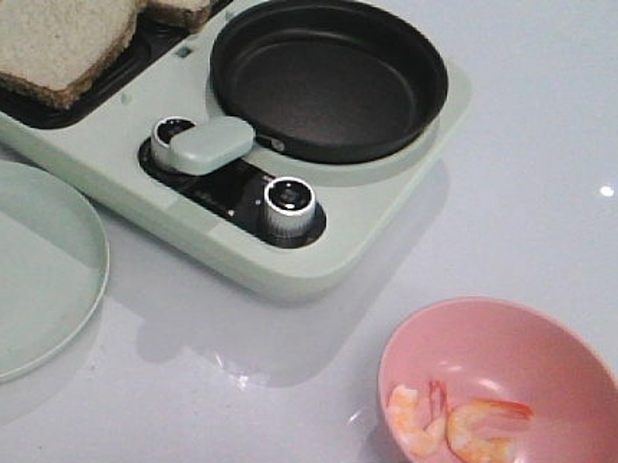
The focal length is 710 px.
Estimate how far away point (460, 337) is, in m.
0.421
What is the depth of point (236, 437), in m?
0.422
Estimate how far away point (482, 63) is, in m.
0.625
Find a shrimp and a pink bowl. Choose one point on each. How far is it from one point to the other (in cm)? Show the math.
Shrimp: at (417, 439), depth ~ 40.7 cm
Pink bowl: at (490, 348), depth ~ 42.4 cm
Gap in the image plane ~ 7.1 cm
Depth gap = 42.4 - 40.7 = 1.7 cm
Distance = sqrt(gap in the image plane**2 + depth gap**2) = sqrt(7.1**2 + 1.7**2) = 7.3 cm
